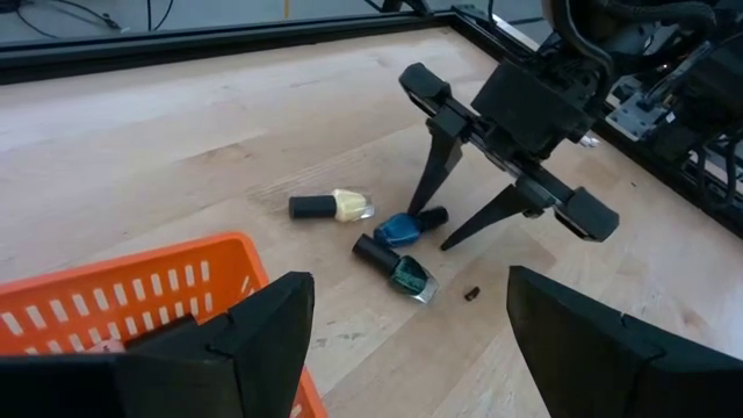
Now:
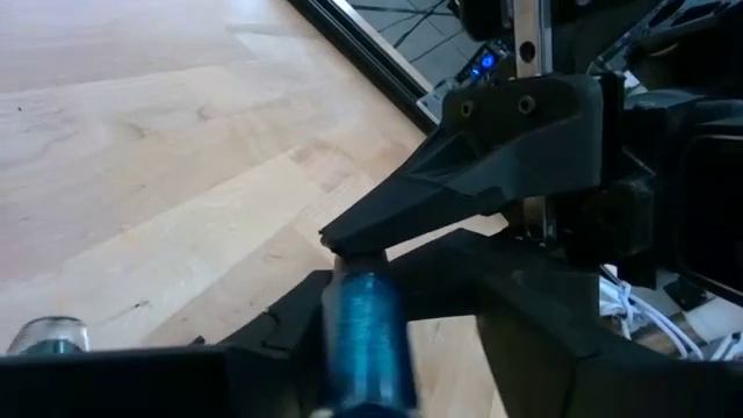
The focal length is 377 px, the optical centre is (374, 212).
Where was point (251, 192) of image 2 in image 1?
[486, 200]
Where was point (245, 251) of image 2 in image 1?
[490, 239]
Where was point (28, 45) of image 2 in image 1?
[358, 118]
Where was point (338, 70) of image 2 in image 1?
hidden
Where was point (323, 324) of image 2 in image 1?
on the gripper
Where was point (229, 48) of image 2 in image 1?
hidden
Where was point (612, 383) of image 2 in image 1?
on the gripper
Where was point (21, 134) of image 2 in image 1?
[369, 169]
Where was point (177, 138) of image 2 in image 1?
hidden
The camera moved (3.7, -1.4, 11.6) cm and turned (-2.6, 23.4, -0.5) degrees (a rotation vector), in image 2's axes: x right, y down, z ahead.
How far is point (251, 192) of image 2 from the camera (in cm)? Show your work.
Same point in image 1: (486, 200)
Lens distortion: small
With the camera's turn undone = (486, 200) rotated by (2.6, -23.4, 0.5) degrees = (329, 184)
Parallax in x = 329 - 251 = 78 px
Pixels from centre = 329 - 374 = -45 px
Depth = (focal length · move right - pixels from centre · move ahead) / parallax = (377 · 3.7 - (-45) · 11.6) / 78 = (1394.9 - (-522)) / 78 = 1916.9 / 78 = 24.6 cm
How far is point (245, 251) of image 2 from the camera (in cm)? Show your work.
Same point in image 1: (490, 239)
Lens distortion: small
With the camera's turn undone = (490, 239) rotated by (2.6, -23.4, 0.5) degrees = (332, 221)
Parallax in x = 332 - 245 = 87 px
Pixels from centre = 332 - 374 = -42 px
Depth = (focal length · move right - pixels from centre · move ahead) / parallax = (377 · 3.7 - (-42) · 11.6) / 87 = (1394.9 - (-487.2)) / 87 = 1882.1 / 87 = 21.6 cm
